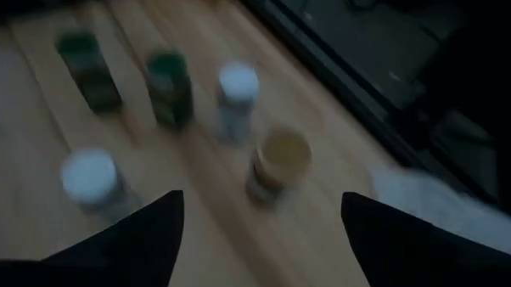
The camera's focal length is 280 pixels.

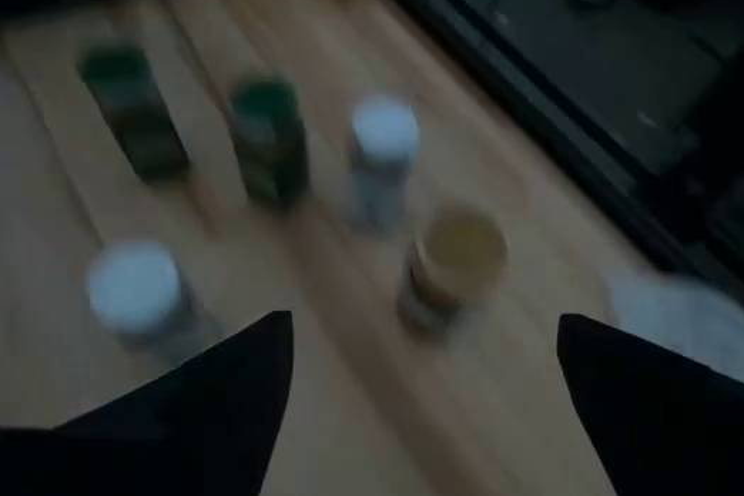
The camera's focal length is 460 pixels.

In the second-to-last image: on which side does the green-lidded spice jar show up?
left
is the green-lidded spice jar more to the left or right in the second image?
left
